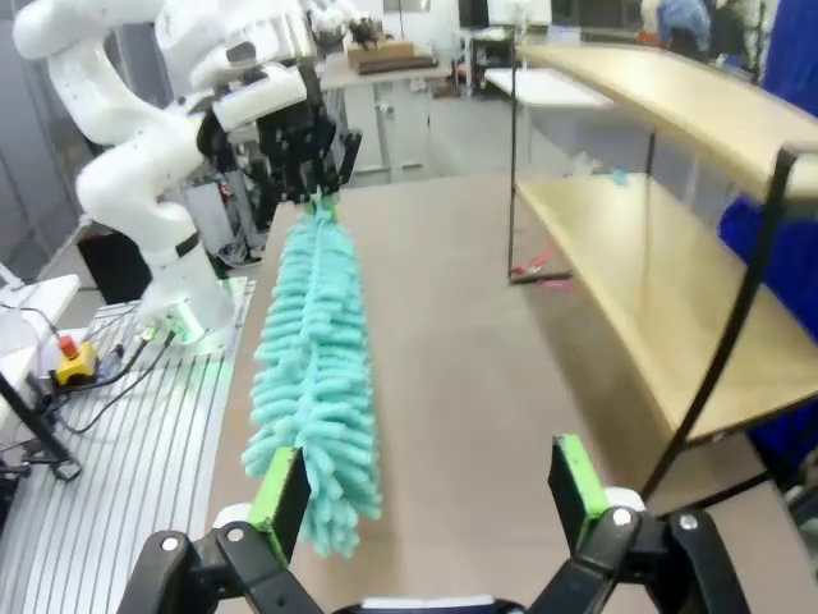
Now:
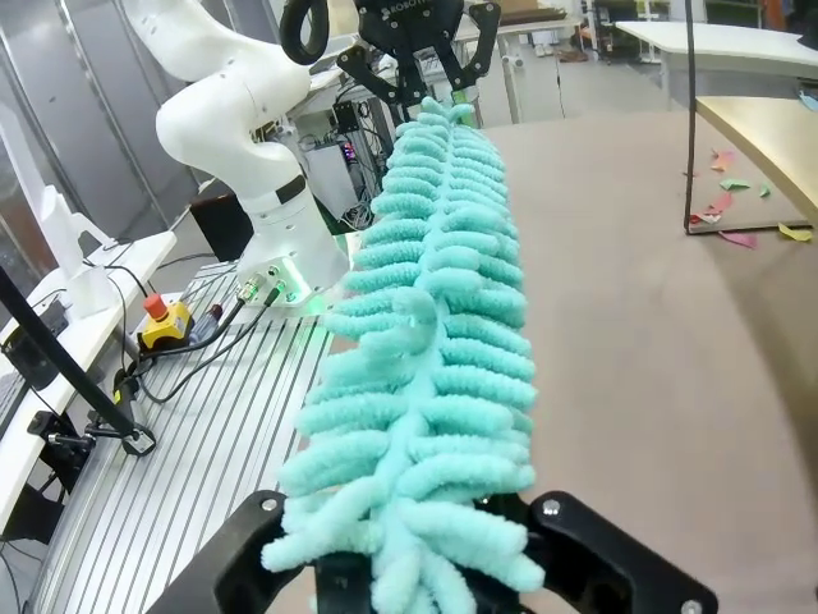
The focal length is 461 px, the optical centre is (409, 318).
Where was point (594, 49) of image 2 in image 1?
[468, 86]
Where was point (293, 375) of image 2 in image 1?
[193, 405]
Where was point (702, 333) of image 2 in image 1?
[514, 361]
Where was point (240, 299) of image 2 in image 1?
[144, 340]
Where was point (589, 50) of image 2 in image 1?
[463, 86]
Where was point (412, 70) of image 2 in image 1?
[296, 178]
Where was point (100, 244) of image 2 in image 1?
[7, 284]
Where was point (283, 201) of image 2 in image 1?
[180, 255]
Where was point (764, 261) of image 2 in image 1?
[574, 302]
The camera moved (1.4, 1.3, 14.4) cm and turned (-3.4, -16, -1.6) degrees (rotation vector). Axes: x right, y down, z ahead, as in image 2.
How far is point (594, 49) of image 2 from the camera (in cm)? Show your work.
Same point in image 1: (468, 86)
Lens distortion: too large to triangulate
Depth ~ 431.3 cm
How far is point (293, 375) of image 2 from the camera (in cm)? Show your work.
Same point in image 1: (193, 405)
Lens distortion: too large to triangulate
Depth ~ 66.1 cm
